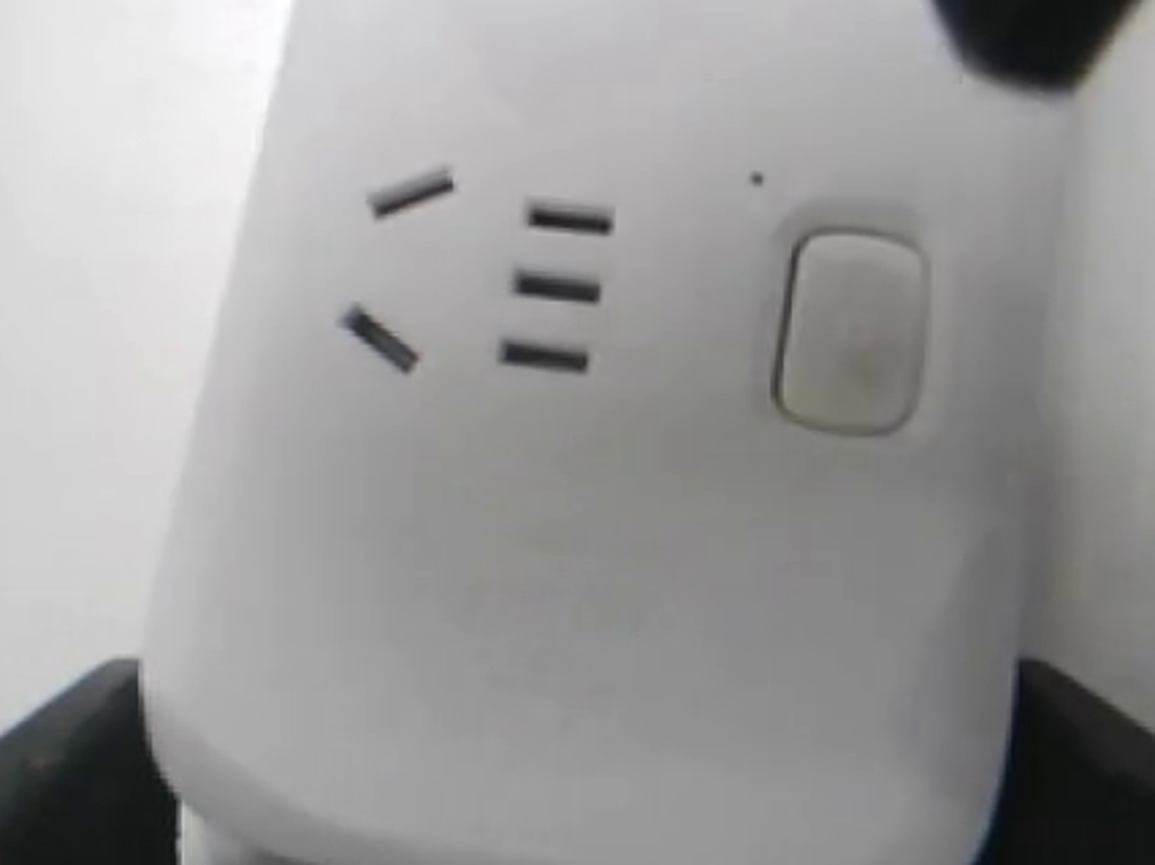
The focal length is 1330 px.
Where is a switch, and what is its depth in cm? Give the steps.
Location: (852, 356)
Edges: (839, 430), (871, 237)
Span in the image = sqrt((871 - 839)**2 + (430 - 237)**2) = 196 px
Real span ~ 1.6 cm
Depth = focal length * real span / span in the image = 1330 * 1.6 / 196 = 10.9 cm
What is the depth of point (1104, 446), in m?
0.136
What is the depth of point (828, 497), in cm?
10.5
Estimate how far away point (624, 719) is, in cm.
10.1
